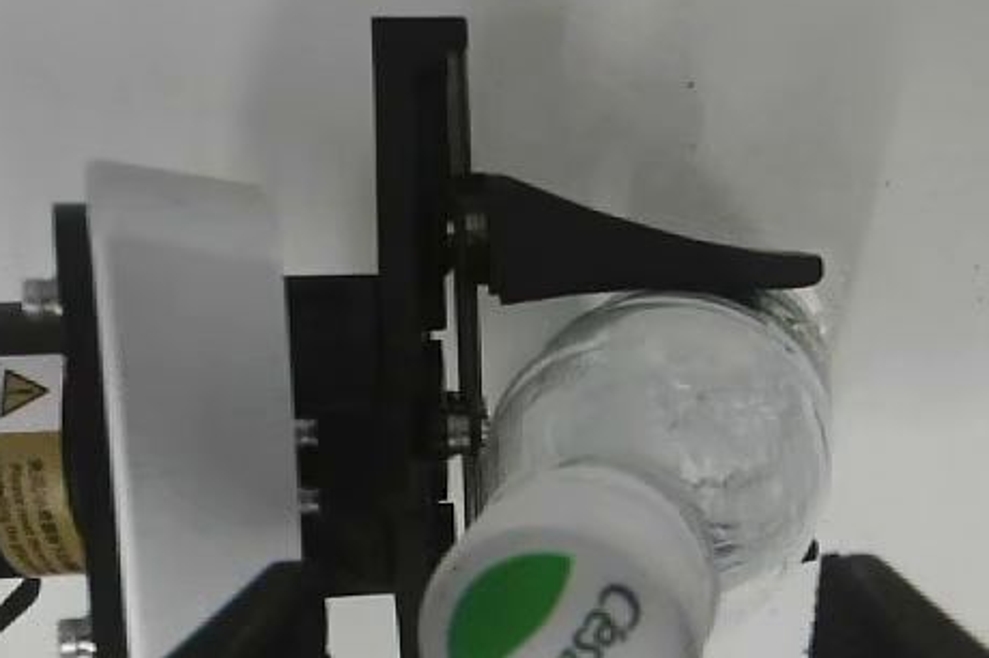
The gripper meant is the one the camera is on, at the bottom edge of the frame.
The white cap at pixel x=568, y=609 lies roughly 0.2 inches from the fingertips.
